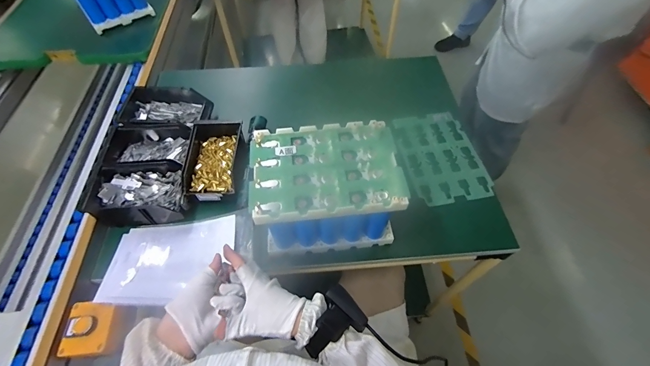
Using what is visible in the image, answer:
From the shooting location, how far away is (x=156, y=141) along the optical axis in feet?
2.312

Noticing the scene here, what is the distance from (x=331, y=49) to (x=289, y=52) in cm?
36.9

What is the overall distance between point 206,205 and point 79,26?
1076 mm

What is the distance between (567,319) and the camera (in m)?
1.181

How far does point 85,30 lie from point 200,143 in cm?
95.6

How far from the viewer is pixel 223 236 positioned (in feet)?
1.975

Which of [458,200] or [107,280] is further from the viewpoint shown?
[458,200]

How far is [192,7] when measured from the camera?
4.113 ft

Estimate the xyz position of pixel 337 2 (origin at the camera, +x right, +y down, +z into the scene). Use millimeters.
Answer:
(93, -1380, 2390)

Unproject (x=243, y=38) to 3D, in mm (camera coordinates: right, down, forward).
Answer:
(-521, -929, 2006)

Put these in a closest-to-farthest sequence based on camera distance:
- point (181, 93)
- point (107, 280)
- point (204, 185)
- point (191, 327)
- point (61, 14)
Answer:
point (191, 327), point (107, 280), point (204, 185), point (181, 93), point (61, 14)

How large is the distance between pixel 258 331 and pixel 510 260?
1.579 m

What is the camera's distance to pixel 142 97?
746 millimetres

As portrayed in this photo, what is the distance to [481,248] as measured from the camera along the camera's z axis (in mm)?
602

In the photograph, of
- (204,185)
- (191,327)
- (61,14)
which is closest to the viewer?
(191,327)

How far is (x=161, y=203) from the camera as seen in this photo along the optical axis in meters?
0.610

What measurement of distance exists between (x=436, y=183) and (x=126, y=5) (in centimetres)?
101.3

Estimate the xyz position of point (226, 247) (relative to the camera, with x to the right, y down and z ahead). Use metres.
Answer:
(-0.145, 0.095, 0.461)

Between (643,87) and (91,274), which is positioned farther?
(643,87)

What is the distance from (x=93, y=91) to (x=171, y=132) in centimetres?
97.2

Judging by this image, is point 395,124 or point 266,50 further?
point 266,50

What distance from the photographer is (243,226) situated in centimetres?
60.0

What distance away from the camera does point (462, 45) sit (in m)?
2.073
